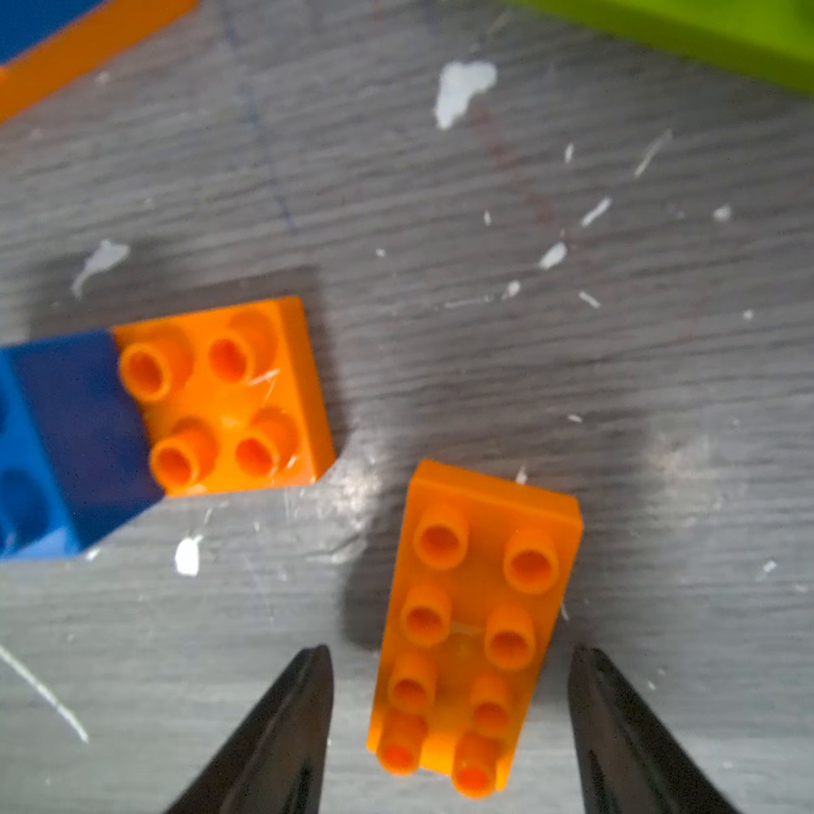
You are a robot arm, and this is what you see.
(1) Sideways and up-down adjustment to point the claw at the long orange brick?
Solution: The move is 0.1 inches right and 0.7 inches up.
